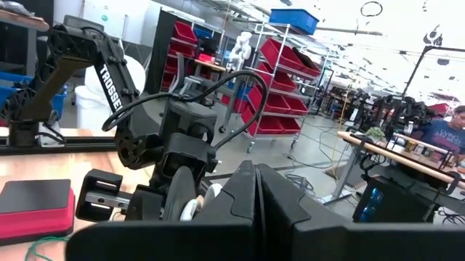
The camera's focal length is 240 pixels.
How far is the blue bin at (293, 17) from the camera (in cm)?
314.6
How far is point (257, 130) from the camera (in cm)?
328.7
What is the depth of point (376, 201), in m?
2.120
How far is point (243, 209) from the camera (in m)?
0.064
